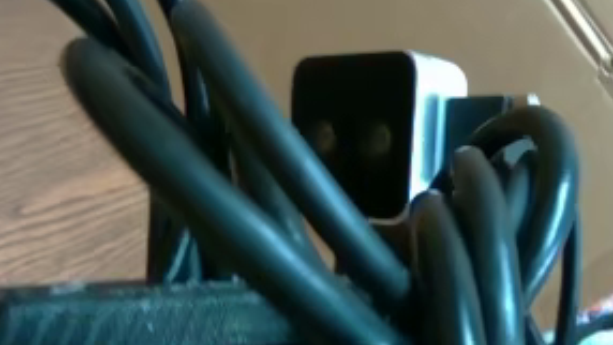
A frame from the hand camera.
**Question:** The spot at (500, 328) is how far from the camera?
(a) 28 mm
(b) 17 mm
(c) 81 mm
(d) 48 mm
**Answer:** c

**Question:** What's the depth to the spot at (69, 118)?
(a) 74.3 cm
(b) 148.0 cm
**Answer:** a

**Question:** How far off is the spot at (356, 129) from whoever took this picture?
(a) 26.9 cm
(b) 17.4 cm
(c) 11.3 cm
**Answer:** b

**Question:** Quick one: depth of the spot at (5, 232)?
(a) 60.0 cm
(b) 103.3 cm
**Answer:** a

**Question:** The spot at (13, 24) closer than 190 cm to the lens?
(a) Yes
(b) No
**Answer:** a

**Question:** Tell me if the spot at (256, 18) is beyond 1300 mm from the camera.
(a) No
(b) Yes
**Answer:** a

